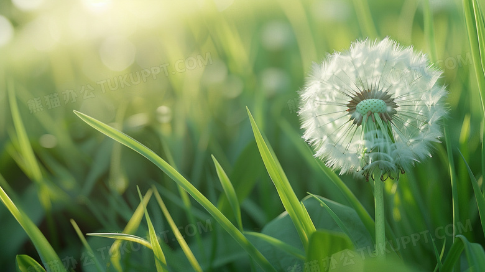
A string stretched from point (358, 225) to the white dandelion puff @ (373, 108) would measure 4.5 cm.
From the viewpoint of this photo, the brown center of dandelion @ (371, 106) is 15.6 cm away.
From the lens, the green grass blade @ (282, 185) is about 16.2 cm away.
